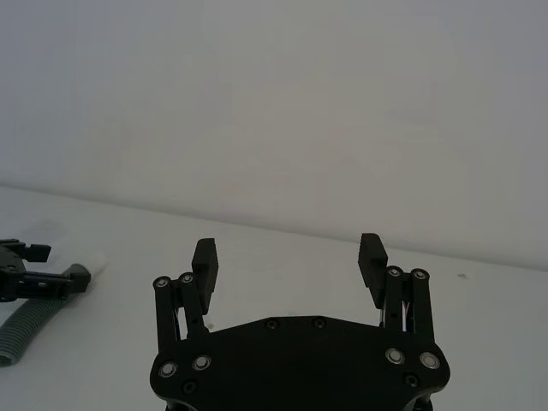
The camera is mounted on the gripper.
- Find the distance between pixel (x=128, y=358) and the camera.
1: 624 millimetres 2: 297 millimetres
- 2
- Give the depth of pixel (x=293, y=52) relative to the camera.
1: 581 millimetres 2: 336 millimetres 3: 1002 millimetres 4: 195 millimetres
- 2
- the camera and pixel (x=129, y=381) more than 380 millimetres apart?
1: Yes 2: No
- 2
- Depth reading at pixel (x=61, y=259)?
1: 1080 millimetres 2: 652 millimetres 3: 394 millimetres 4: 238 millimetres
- 3
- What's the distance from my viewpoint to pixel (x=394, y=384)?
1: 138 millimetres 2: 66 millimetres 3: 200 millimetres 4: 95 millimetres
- 4
